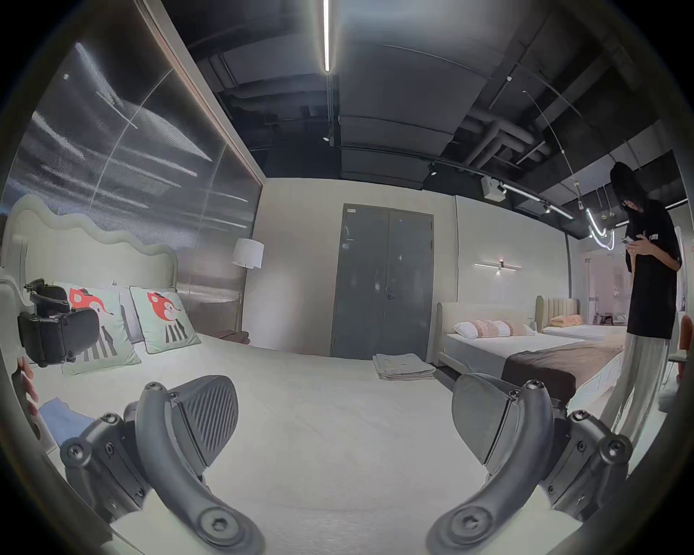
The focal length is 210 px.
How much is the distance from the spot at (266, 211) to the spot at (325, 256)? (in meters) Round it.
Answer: 1.2 metres.
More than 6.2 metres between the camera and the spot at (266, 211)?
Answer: Nope.
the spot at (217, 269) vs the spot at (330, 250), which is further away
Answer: The spot at (330, 250).
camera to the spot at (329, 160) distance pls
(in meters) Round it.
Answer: 3.1 metres.
